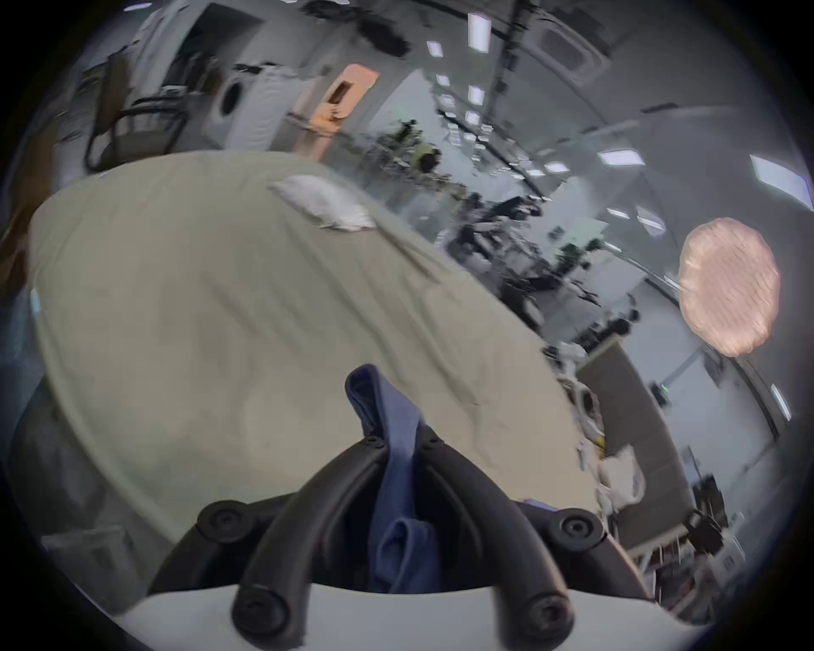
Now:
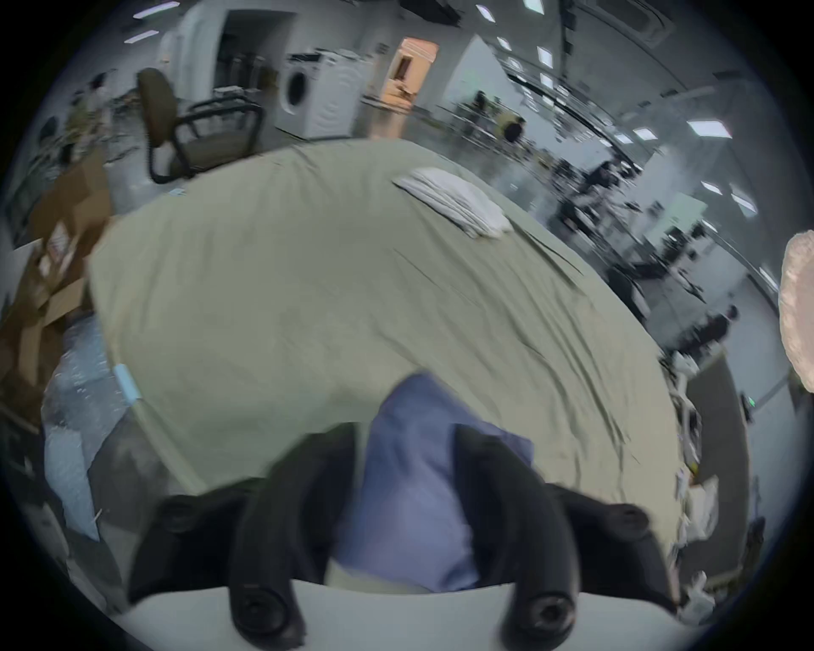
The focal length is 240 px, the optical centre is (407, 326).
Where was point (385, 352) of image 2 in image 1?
[206, 290]
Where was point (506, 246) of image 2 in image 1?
[360, 239]
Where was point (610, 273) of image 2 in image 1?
[503, 289]
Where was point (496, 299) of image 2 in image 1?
[326, 271]
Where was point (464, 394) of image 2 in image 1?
[265, 329]
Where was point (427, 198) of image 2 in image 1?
[292, 197]
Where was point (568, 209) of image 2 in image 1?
[467, 233]
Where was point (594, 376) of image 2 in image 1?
[437, 347]
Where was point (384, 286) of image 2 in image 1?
[223, 250]
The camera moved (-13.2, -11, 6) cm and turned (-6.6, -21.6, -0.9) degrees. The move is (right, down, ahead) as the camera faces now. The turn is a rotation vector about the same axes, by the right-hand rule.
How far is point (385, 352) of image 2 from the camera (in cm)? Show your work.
In image 1: (206, 290)
Lens distortion: too large to triangulate
Estimated depth ≈ 25.3 cm
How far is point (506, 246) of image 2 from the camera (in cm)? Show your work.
In image 1: (360, 239)
Lens distortion: too large to triangulate
Estimated depth ≈ 51.3 cm
